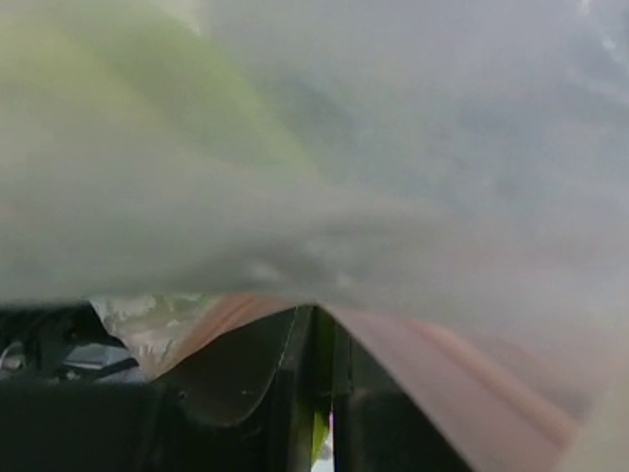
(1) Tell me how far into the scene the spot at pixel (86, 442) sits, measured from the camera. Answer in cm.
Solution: 3.3 cm.
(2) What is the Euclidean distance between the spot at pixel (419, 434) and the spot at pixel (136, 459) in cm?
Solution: 1.4 cm.
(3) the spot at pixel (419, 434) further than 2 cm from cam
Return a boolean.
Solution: True
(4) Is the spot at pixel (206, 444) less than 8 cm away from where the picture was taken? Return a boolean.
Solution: True
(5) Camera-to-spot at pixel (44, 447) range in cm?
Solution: 3.3 cm.
